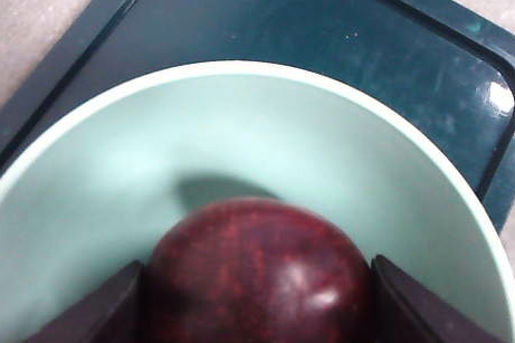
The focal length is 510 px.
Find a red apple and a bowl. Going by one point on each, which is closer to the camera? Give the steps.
Red apple: at (259, 329), depth ≈ 9.5 cm
Bowl: at (180, 139), depth ≈ 14.4 cm
Depths: 9.5 < 14.4
Closer to the camera: red apple
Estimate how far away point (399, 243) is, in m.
0.14
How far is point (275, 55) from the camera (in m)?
0.19
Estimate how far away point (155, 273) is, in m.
0.11
